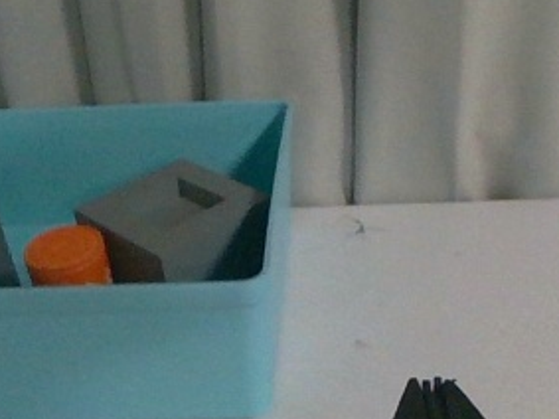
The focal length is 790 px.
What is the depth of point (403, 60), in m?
0.572
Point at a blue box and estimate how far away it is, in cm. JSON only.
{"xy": [66, 378], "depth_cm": 42.7}
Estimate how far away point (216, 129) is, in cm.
59.3
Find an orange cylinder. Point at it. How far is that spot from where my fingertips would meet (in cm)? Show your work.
Where the fingertips would meet: at (398, 397), depth ≈ 10.0 cm
Orange cylinder: at (66, 255), depth ≈ 45.1 cm
Ahead = object depth - fingertip depth = 45.1 - 10.0 = 35.1 cm
Right of the fingertips ≈ -16.3 cm
Down from the fingertips ≈ -0.2 cm
Distance = √(ahead² + right² + down²) = √(35.1² + (-16.3)² + (-0.2)²) = 38.7 cm
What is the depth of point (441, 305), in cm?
53.9
